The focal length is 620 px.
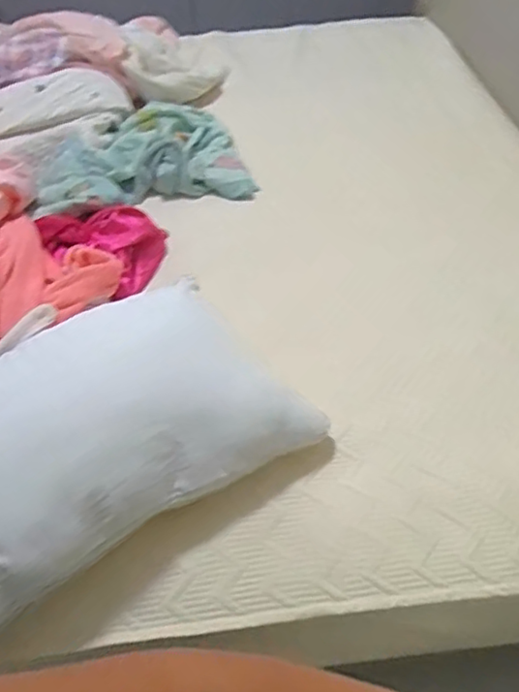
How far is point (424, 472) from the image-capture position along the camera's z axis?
99.6 cm

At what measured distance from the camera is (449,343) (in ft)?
3.85

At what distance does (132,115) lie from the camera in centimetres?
158.6

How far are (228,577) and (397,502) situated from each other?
0.906 ft

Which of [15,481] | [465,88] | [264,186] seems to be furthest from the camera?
[465,88]

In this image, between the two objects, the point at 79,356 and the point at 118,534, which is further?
the point at 79,356

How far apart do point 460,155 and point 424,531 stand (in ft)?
3.53

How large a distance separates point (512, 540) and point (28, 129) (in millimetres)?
1374

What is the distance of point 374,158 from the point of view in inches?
66.43

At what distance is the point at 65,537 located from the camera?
80.0 centimetres

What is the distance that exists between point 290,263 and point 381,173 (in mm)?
485

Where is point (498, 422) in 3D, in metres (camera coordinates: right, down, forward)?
(0.396, 0.124, 1.056)

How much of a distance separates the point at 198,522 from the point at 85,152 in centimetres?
90.6

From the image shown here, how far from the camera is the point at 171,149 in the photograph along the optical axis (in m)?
1.48

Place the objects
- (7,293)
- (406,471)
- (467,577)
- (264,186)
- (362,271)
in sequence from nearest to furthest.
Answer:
1. (467,577)
2. (406,471)
3. (7,293)
4. (362,271)
5. (264,186)

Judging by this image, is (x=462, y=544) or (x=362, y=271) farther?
(x=362, y=271)

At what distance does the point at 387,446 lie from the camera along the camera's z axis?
1.02m

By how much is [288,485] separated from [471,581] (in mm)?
284

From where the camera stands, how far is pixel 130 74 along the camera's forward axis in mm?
1676

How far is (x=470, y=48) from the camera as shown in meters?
1.91

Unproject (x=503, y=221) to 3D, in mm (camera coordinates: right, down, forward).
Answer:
(561, -288, 1433)

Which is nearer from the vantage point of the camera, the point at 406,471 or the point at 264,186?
the point at 406,471

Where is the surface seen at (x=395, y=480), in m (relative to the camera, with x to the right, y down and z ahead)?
(0.211, 0.206, 0.990)
